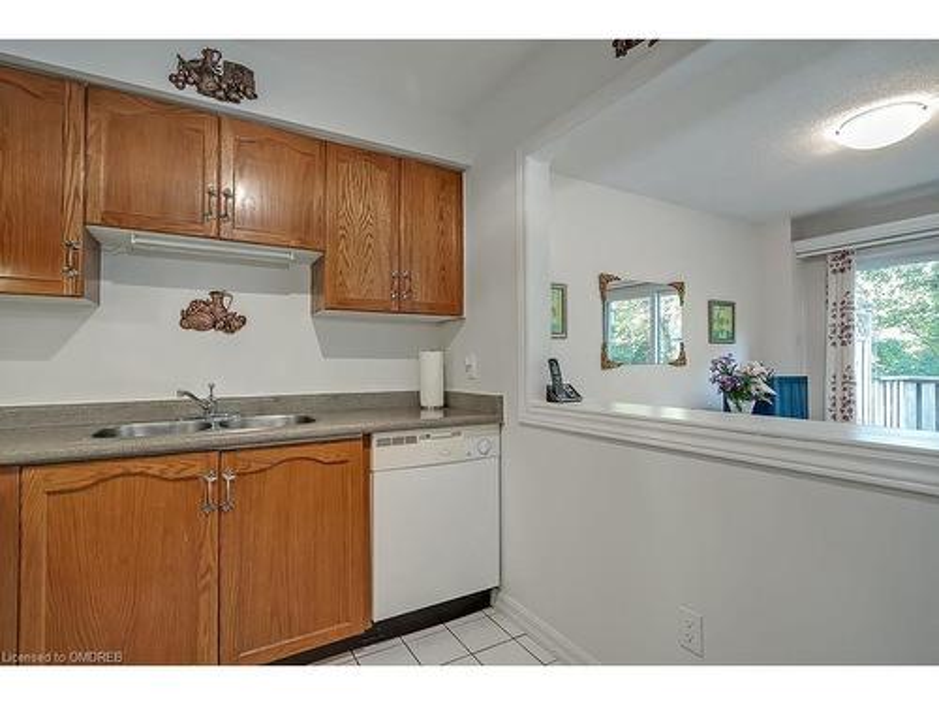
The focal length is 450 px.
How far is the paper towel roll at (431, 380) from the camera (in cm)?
234.8
